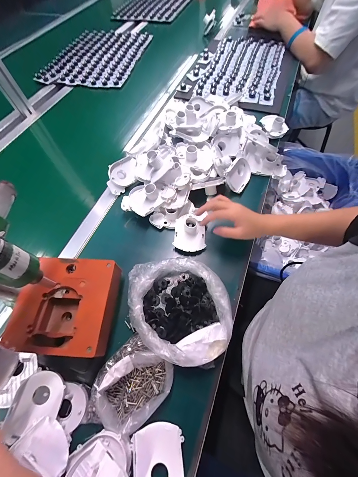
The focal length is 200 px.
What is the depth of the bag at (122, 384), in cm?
31.3
